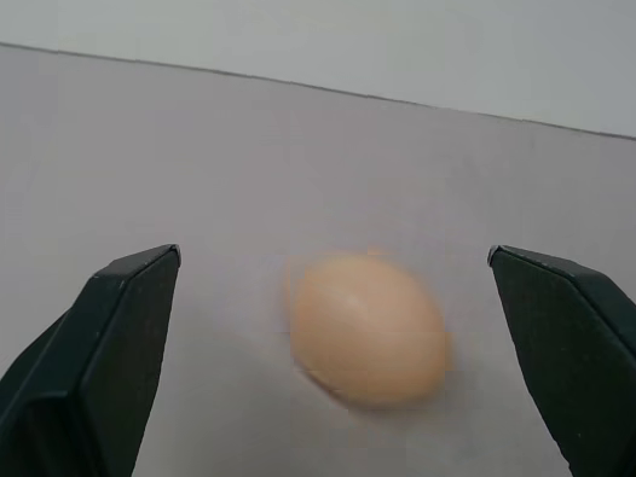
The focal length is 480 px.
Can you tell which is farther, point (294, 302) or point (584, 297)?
point (294, 302)

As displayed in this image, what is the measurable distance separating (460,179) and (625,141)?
0.291ft

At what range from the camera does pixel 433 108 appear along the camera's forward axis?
0.721 ft

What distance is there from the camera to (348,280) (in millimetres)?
125

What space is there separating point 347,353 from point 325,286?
1.8 cm

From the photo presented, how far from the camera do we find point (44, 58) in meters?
0.210

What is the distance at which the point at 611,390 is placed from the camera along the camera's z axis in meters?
0.068

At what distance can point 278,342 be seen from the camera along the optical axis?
0.137m

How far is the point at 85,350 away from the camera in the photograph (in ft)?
0.197

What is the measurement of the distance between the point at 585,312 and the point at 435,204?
113mm

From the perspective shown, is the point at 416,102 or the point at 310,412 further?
the point at 416,102

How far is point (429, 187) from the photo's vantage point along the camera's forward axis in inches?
7.45

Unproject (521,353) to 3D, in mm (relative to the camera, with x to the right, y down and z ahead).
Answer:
(39, 22, 93)

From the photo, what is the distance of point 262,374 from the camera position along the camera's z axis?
130 mm

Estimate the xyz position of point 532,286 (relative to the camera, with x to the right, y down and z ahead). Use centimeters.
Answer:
(3.9, 0.9, 8.9)

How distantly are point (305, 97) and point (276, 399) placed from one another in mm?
138

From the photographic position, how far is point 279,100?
0.210 m

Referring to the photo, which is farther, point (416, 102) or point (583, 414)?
point (416, 102)

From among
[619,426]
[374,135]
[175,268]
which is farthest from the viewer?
[374,135]

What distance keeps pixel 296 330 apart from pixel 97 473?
6.9 cm

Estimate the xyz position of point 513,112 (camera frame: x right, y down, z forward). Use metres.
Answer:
(0.090, -0.058, 0.224)

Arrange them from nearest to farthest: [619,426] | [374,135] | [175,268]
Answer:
[619,426] → [175,268] → [374,135]
